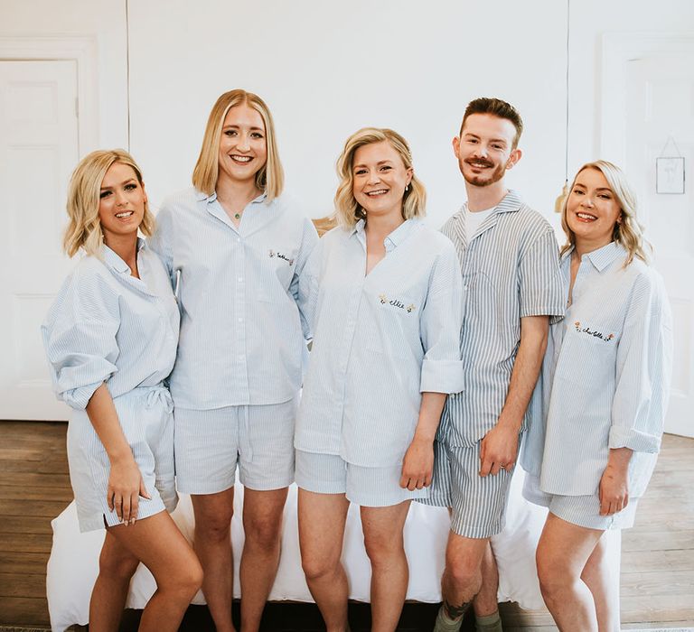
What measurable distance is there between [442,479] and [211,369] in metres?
0.70

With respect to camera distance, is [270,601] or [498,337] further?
[270,601]

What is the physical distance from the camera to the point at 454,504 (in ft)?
6.31

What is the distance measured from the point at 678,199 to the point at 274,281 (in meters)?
3.35

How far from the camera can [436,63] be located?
14.7ft

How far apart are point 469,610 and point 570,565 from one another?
694 mm

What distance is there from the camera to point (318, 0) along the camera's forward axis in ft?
14.6

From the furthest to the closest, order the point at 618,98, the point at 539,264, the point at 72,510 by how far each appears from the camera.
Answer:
the point at 618,98, the point at 72,510, the point at 539,264

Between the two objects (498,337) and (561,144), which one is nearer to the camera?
(498,337)

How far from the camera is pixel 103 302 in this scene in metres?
1.74

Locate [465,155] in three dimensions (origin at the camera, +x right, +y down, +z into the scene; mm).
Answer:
(320, -432, 1936)

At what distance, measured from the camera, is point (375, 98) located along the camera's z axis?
4.52 m

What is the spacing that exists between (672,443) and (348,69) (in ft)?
9.84

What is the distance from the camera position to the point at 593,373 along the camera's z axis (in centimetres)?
178

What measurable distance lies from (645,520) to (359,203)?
2135mm

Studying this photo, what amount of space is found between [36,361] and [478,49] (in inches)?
136

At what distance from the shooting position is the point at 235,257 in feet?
6.36

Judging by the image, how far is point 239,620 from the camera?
7.57 ft

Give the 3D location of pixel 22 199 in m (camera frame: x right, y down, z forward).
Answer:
(-2.05, -0.73, 4.54)

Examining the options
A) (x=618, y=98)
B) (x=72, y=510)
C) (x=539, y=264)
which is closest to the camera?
(x=539, y=264)

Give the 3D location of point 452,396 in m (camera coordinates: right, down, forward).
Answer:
(0.28, 0.21, 1.90)

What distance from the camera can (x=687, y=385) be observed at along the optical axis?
436 cm

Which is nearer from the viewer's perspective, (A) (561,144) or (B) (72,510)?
(B) (72,510)
